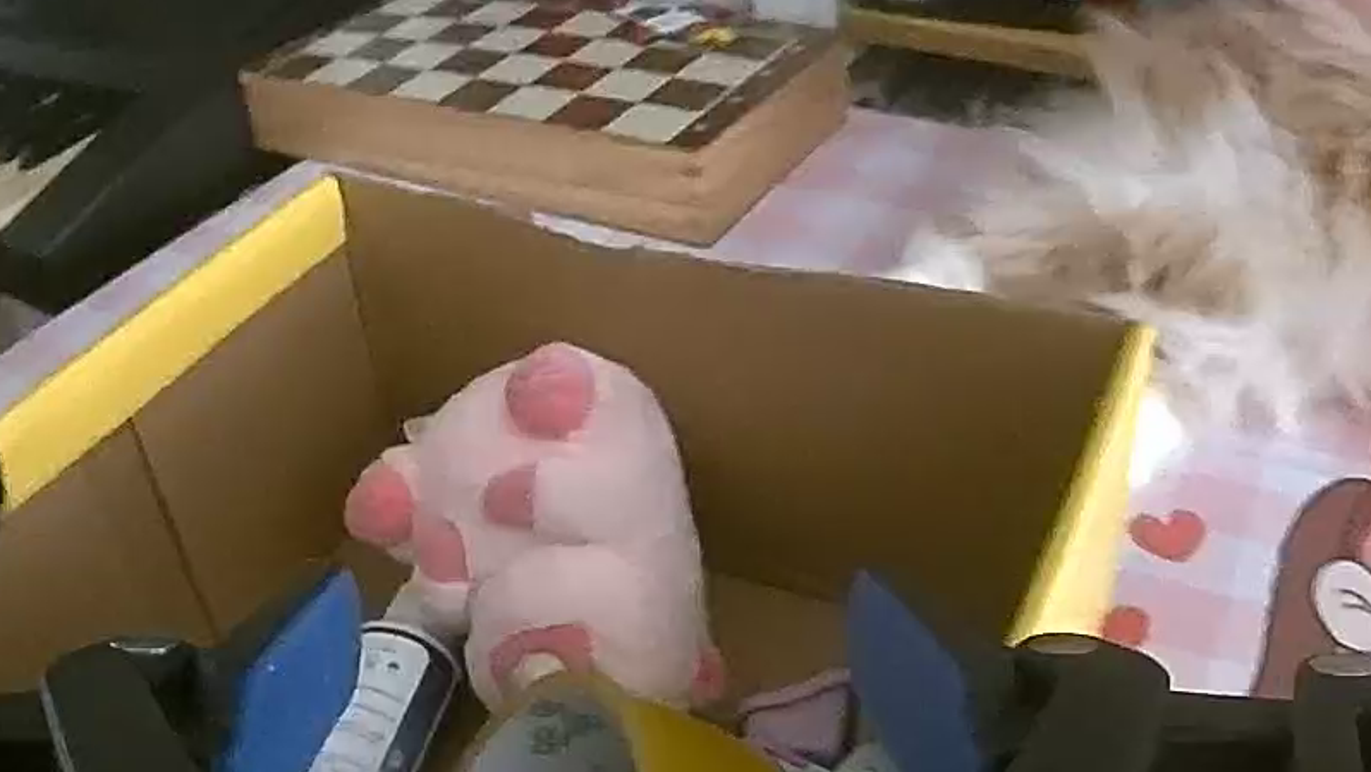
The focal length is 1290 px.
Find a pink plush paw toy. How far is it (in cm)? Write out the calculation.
Location: (535, 504)
Edge pixels: (451, 399), (692, 702)
Size in the image = √((692 − 451)² + (702 − 399)²) = 387 px
Real size ≈ 9.6 cm
Depth = focal length × real size ÷ size in the image = 1290 × 9.6 ÷ 387 = 32.0 cm
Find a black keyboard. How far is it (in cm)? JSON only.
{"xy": [9, 93], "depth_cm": 74.2}
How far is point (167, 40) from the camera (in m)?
0.726
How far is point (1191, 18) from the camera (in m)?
0.440
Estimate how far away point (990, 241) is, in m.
0.448
